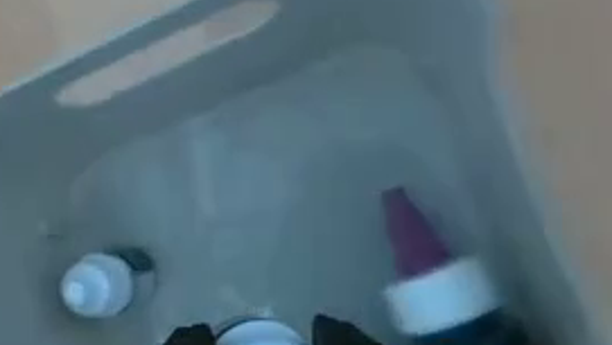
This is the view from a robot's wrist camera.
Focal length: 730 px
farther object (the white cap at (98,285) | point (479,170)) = Point (479,170)
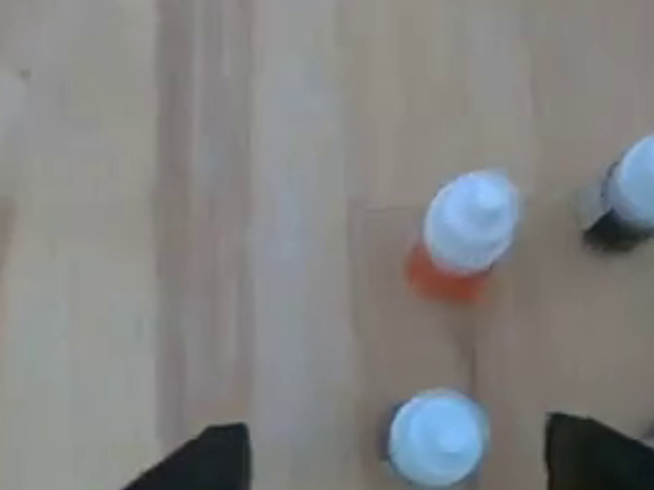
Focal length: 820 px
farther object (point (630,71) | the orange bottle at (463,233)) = Point (630,71)
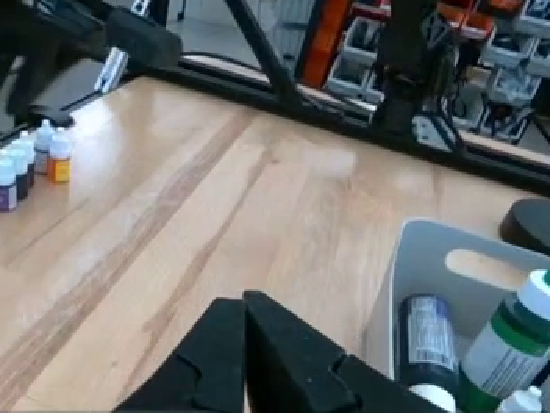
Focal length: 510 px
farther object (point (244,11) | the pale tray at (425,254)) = Point (244,11)
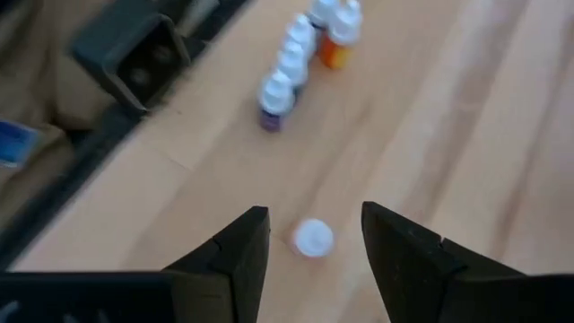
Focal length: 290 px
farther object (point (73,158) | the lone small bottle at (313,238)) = Point (73,158)
